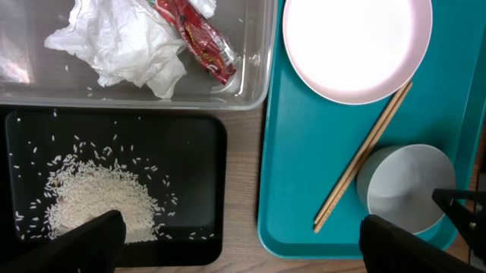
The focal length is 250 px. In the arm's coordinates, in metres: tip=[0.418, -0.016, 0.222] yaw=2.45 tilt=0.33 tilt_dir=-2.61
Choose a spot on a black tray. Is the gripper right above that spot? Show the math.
Black tray: at (181, 141)
Where the gripper would land: (222, 138)
Offset right in the image ≈ -0.052 m
Offset up in the image ≈ -0.003 m
Image right, in the arm's axes = (cos(yaw), sin(yaw)) = (cos(2.45), sin(2.45)) = (-0.770, 0.638)
Image up, in the arm's axes = (-sin(yaw), cos(yaw)) = (-0.638, -0.770)
Move = offset right · image right + offset up · image up = -0.052 · (-0.770, 0.638) + (-0.003) · (-0.638, -0.770) = (0.042, -0.031) m
Target = tip + move = (0.418, -0.016) + (0.042, -0.031) = (0.460, -0.047) m
Distance to move = √(0.042² + (-0.031)²) = 0.052 m
Lined up (within 0.02 m)? 0.052 ≥ 0.02, so no
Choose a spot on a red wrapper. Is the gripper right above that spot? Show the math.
Red wrapper: at (208, 45)
Where the gripper would land: (222, 138)
Offset right in the image ≈ -0.015 m
Offset up in the image ≈ 0.108 m
Image right, in the arm's axes = (cos(yaw), sin(yaw)) = (cos(2.45), sin(2.45)) = (-0.770, 0.638)
Image up, in the arm's axes = (-sin(yaw), cos(yaw)) = (-0.638, -0.770)
Move = offset right · image right + offset up · image up = -0.015 · (-0.770, 0.638) + 0.108 · (-0.638, -0.770) = (-0.057, -0.093) m
Target = tip + move = (0.418, -0.016) + (-0.057, -0.093) = (0.361, -0.109) m
Distance to move = √((-0.057)² + (-0.093)²) = 0.109 m
Lined up (within 0.02 m)? 0.109 ≥ 0.02, so no
